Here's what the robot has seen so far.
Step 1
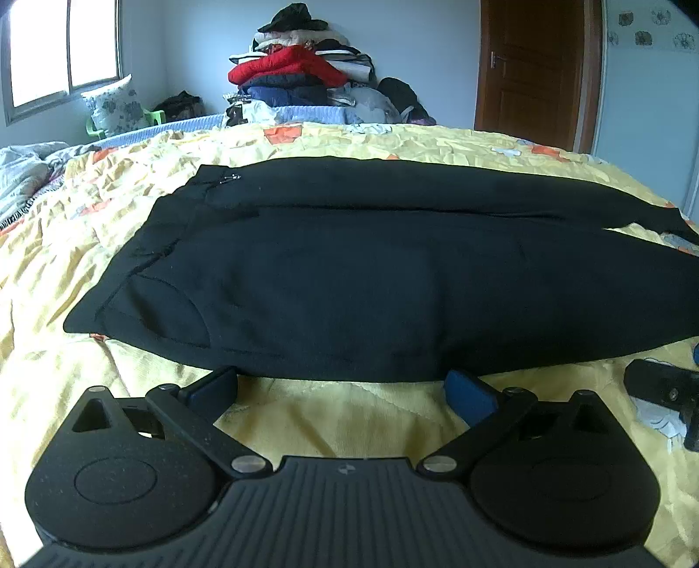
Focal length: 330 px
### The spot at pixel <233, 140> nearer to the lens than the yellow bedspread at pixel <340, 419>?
No

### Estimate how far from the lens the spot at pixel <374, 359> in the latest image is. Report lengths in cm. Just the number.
14.8

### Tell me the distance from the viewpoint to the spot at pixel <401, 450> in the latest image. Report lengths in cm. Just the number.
11.4

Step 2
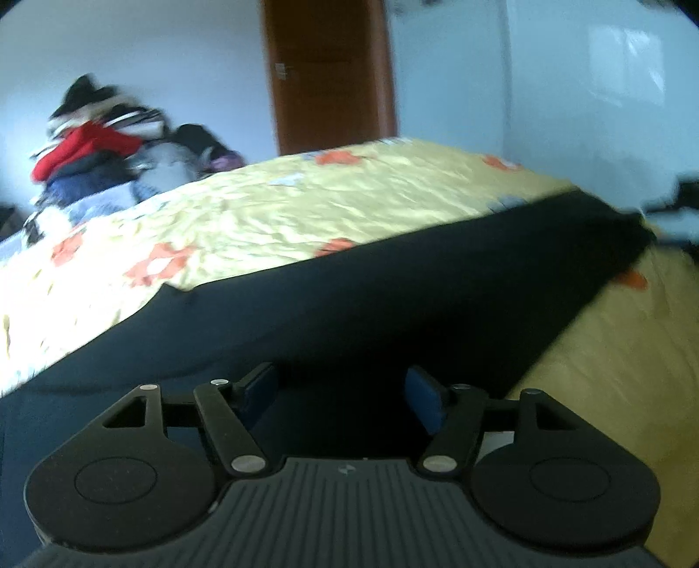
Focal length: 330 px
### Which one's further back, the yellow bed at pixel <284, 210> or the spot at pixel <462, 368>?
yellow bed at pixel <284, 210>

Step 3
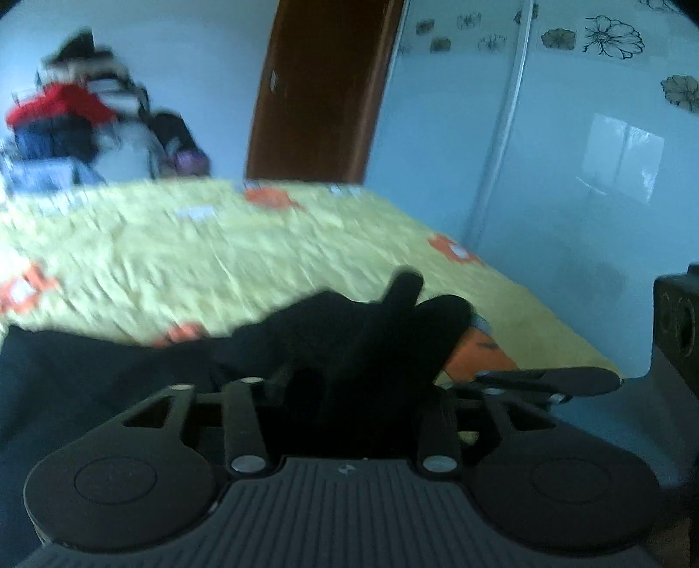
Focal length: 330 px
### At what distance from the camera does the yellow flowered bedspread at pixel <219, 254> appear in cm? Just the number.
33.9

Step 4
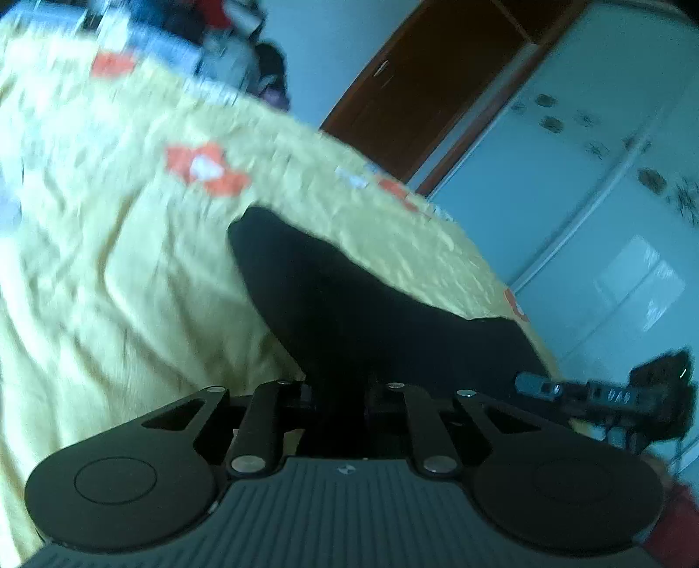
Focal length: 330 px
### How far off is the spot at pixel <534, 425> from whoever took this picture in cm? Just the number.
7.0

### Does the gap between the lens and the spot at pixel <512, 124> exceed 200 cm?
No

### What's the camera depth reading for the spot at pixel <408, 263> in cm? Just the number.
38.1

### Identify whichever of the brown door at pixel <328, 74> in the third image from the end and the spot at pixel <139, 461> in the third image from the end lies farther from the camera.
brown door at pixel <328, 74> in the third image from the end

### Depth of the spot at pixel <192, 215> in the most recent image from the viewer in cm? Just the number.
20.4

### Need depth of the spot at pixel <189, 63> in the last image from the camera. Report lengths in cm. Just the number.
62.0

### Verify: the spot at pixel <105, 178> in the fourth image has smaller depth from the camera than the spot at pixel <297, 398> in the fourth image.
No

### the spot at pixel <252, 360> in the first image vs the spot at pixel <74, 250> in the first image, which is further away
spot at pixel <74, 250> in the first image

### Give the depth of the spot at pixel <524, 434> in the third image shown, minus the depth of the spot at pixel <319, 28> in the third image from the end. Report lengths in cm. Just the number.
-172.3

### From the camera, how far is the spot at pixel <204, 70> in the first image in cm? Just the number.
201.2

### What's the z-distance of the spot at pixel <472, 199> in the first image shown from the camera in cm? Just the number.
26.0

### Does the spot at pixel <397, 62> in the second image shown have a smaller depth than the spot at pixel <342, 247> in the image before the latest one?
No

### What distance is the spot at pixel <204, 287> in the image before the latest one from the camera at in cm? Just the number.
28.3

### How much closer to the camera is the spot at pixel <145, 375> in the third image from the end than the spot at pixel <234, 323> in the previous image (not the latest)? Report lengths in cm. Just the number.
8.9

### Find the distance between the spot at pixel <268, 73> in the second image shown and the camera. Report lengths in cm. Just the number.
189.4

